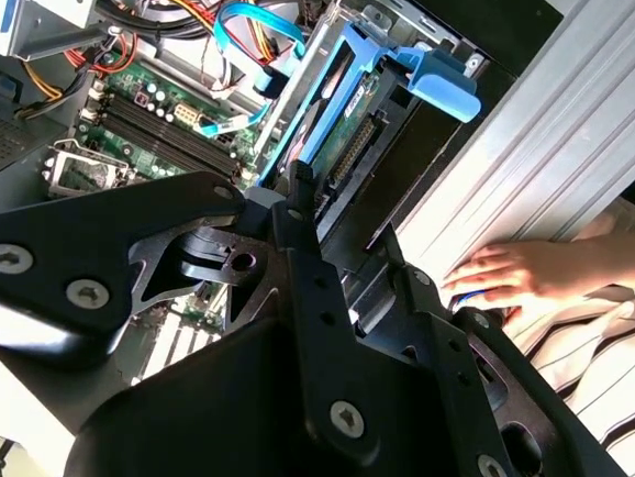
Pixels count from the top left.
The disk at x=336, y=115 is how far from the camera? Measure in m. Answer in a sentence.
Looking through the camera, the disk at x=336, y=115 is about 0.162 metres away.
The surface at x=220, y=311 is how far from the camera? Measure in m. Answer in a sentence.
Looking through the camera, the surface at x=220, y=311 is about 0.513 metres away.
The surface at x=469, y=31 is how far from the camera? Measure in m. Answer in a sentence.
Looking through the camera, the surface at x=469, y=31 is about 0.227 metres away.
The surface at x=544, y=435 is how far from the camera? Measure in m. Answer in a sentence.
Looking through the camera, the surface at x=544, y=435 is about 0.094 metres away.
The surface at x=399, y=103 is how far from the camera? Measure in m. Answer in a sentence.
Looking through the camera, the surface at x=399, y=103 is about 0.132 metres away.
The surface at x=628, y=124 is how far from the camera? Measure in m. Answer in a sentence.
Looking through the camera, the surface at x=628, y=124 is about 0.430 metres away.
